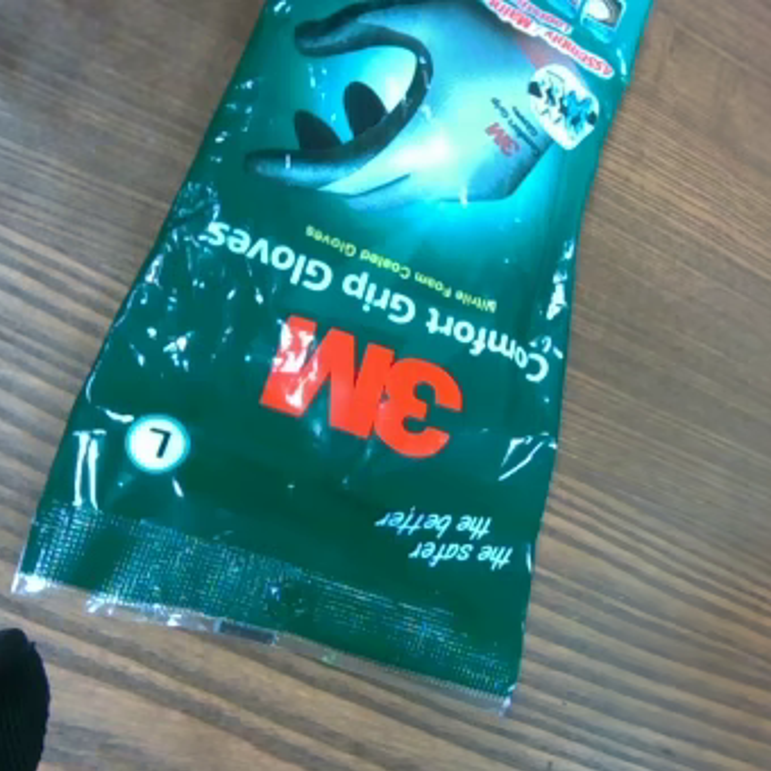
How far would the fingers have to move in a straight line to touch the teal packet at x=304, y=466?
Roughly 12.3 centimeters

